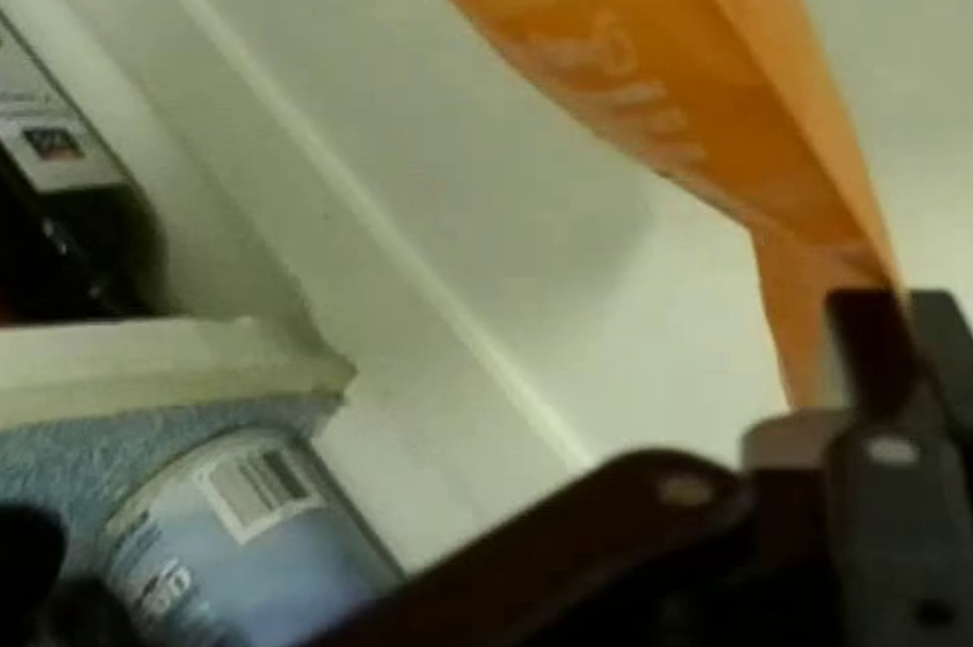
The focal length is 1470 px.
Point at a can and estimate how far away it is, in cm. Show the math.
Position in the image: (244, 561)
Opposite edges: (137, 625), (336, 485)
Size in the image = √((336 − 137)² + (625 − 485)²) = 243 px
Physical size ≈ 8.4 cm
Depth = focal length × physical size ÷ size in the image = 1470 × 8.4 ÷ 243 = 50.8 cm
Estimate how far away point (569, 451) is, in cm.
50.5
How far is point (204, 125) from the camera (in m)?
0.59
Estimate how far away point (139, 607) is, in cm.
52.3
